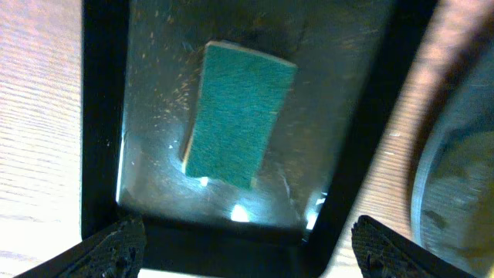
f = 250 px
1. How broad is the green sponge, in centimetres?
~4.9 centimetres
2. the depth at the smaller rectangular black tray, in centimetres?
~18.4 centimetres
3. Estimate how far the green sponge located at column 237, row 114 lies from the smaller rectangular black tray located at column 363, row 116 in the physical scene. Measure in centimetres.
~9.5 centimetres
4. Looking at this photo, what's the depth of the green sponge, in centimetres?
~15.8 centimetres
